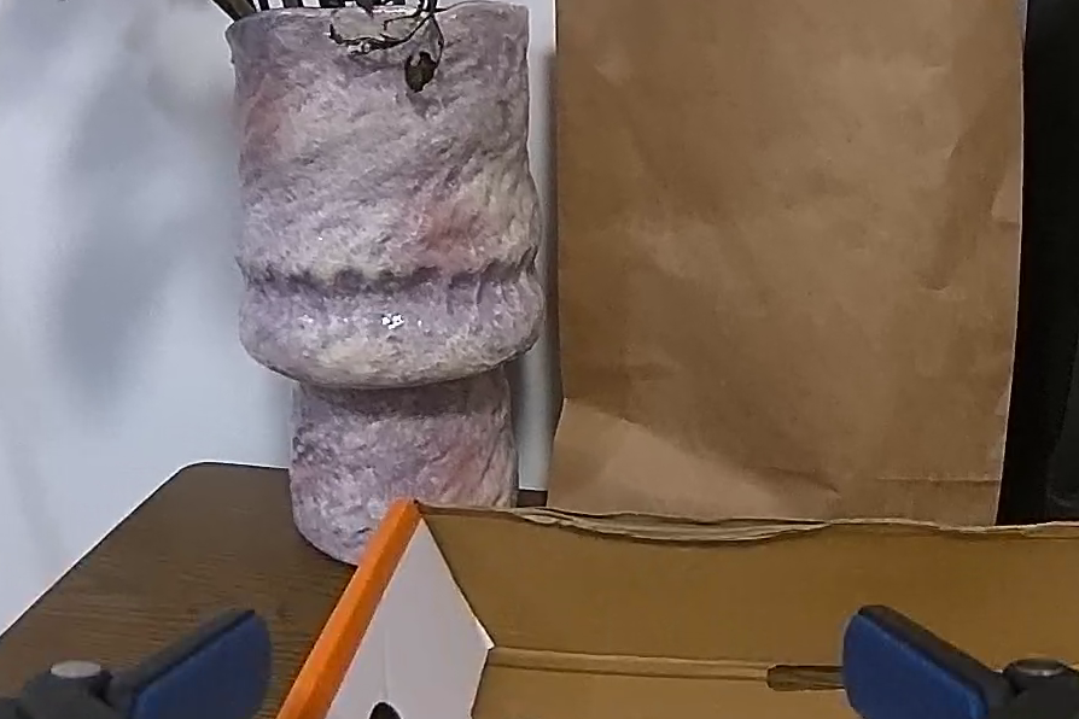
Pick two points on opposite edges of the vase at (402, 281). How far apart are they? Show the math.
True span ≈ 12.4 cm
Opposite edges: (242, 287), (538, 276)
Span in the image = √((538 − 242)² + (287 − 276)²) = 296 px
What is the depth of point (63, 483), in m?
0.563
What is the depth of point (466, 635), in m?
0.316
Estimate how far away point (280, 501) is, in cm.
45.9
